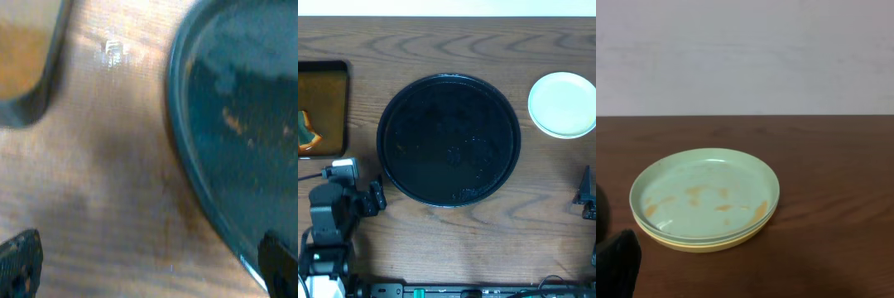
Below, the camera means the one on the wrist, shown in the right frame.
Which of the mint-green plate at (705, 192) and the pale yellow plate at (697, 249) is at the greater distance from the camera? Answer in a sentence. -> Of the mint-green plate at (705, 192) and the pale yellow plate at (697, 249), the more remote from the camera is the mint-green plate.
Not the length, the width: how wide is the mint-green plate at (705, 192)? In cm, please. Answer in a sentence. -> For the mint-green plate at (705, 192), the width is 17.8cm.
